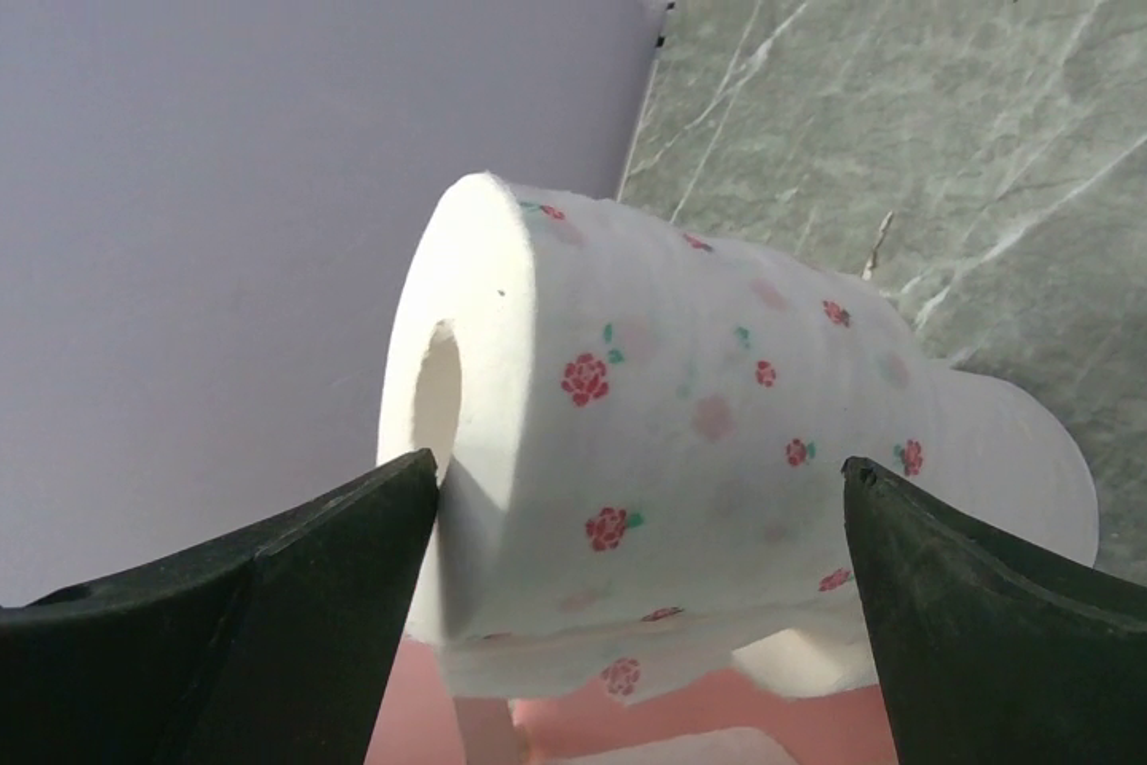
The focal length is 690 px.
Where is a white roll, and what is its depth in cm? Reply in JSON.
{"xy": [647, 375], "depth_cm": 13.2}
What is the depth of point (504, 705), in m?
0.189
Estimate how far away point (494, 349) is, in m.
0.130
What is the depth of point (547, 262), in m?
0.127
